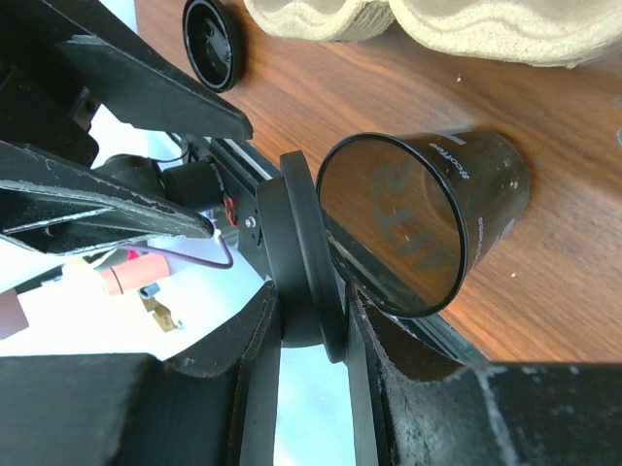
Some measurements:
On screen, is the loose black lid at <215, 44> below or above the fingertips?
Above.
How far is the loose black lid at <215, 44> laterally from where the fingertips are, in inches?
Left by 4.1 inches.
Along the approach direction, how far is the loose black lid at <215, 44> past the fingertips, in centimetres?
32.0 centimetres.
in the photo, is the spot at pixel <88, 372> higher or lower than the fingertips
Lower.
